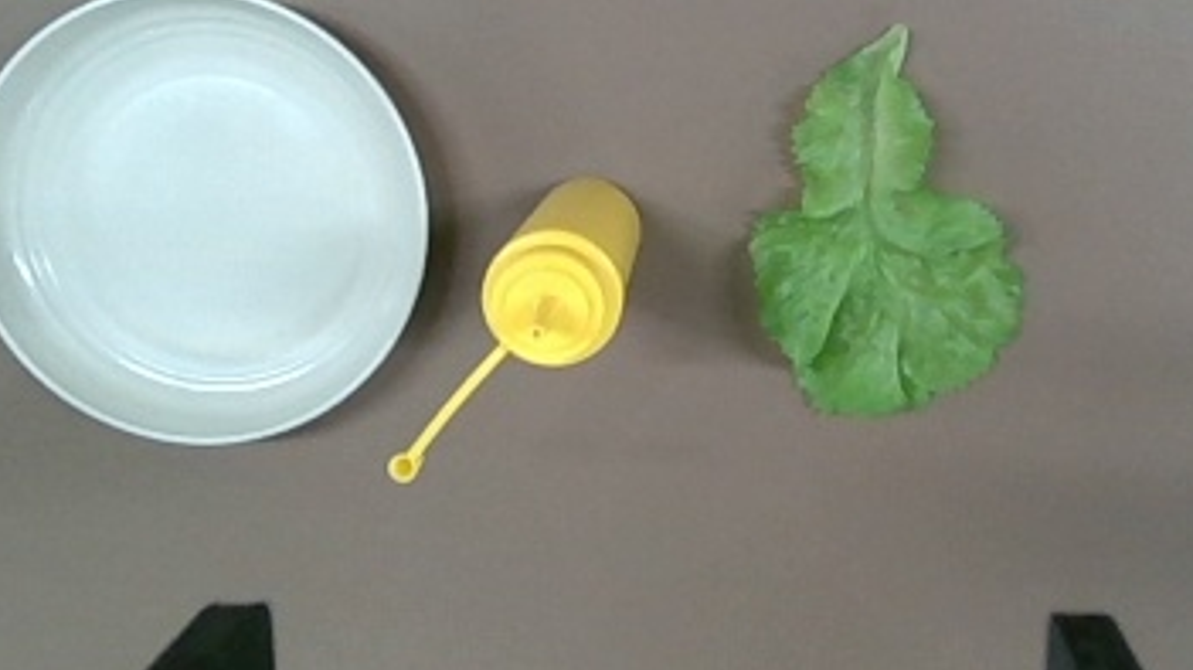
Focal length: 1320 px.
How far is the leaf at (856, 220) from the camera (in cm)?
59.4
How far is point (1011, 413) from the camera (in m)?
0.602
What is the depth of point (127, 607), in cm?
60.5
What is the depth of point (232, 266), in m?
0.580
